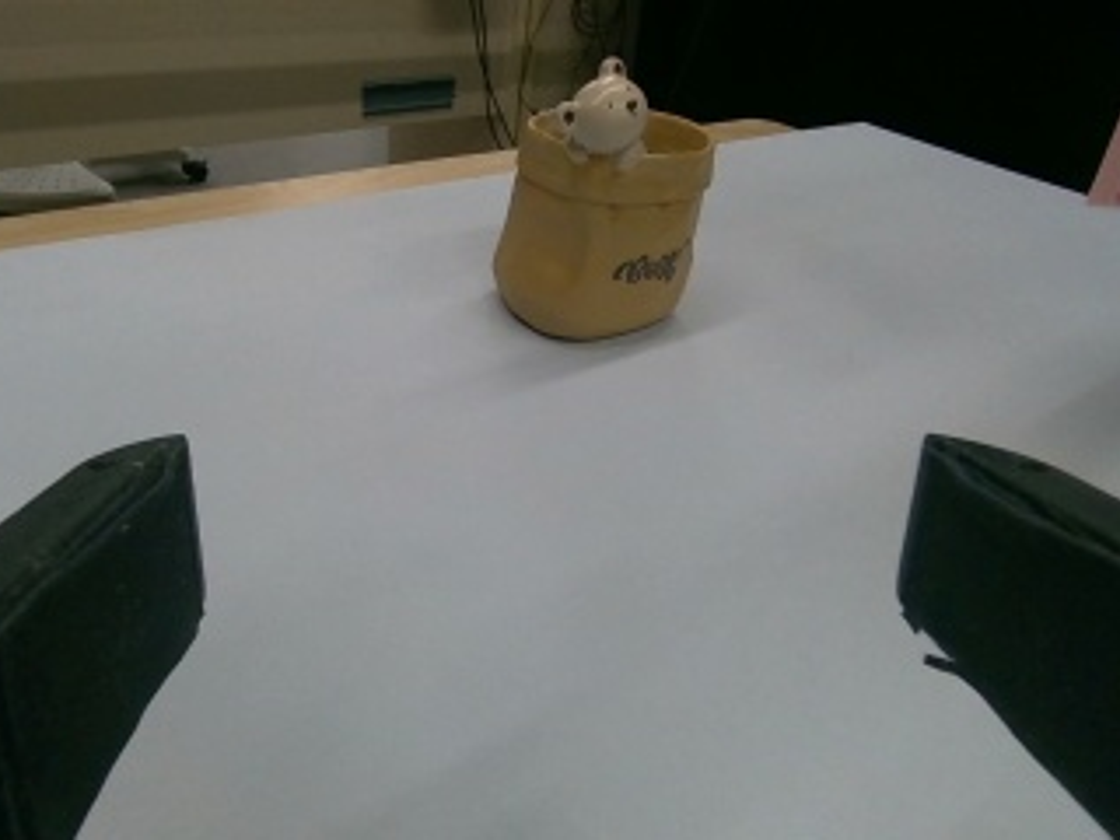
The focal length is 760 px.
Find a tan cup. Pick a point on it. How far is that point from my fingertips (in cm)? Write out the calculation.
Where the fingertips would meet: pixel (530, 470), depth ≈ 11.4 cm
Tan cup: pixel (593, 264), depth ≈ 29.7 cm
Ahead = object depth - fingertip depth = 29.7 - 11.4 = 18.3 cm
Right of the fingertips ≈ 4.0 cm
Down from the fingertips ≈ -6.8 cm
Total distance = sqrt(ahead^2 + right^2 + down^2) = sqrt(18.3^2 + 4.0^2 + (-6.8)^2) = 19.9 cm
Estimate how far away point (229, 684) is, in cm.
18.0
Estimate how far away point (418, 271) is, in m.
0.364
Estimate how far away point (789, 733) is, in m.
0.179
